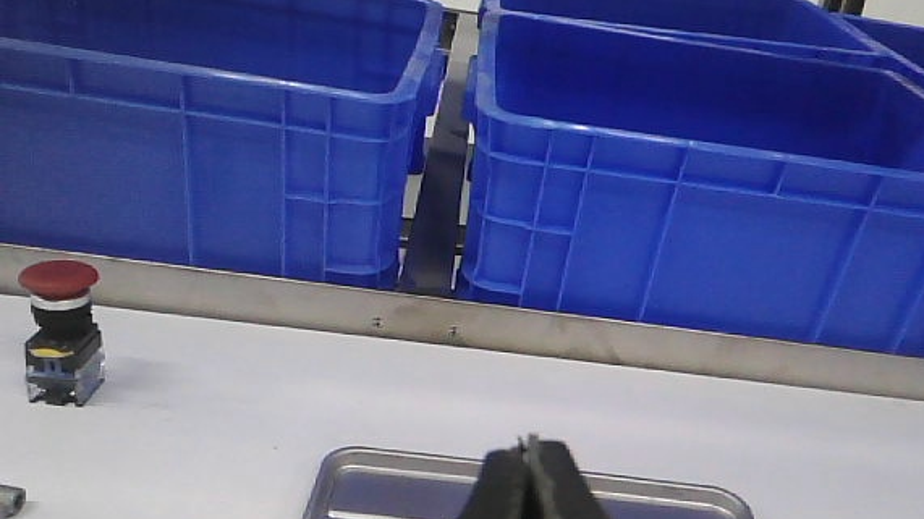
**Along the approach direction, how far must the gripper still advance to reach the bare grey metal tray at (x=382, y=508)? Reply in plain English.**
The bare grey metal tray at (x=382, y=508) lies ahead of the gripper tips, along the gripper axis, by 248 mm.

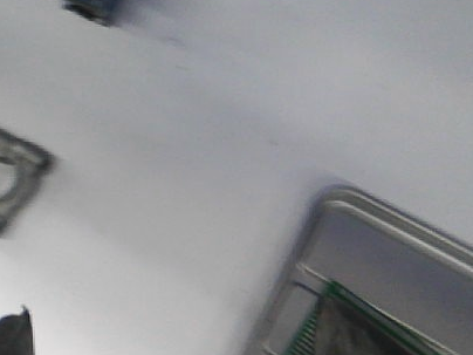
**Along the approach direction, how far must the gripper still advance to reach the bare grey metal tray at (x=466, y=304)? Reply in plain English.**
The bare grey metal tray at (x=466, y=304) lies ahead of the gripper tips, along the gripper axis, by 144 mm.

